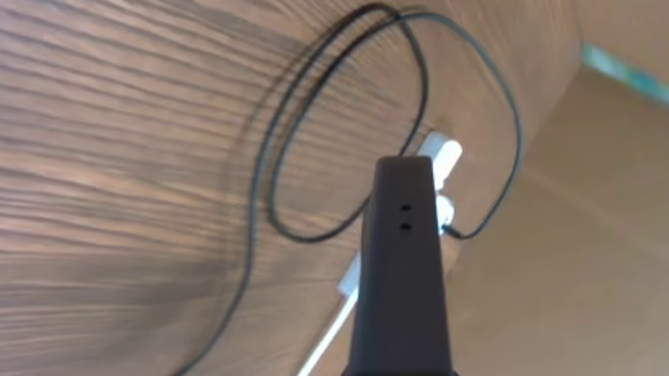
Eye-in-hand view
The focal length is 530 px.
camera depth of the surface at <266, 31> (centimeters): 31.8
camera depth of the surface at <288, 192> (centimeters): 42.3
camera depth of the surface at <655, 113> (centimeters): 79.8
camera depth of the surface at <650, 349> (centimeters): 75.2
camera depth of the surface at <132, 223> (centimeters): 32.3
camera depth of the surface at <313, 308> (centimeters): 57.4
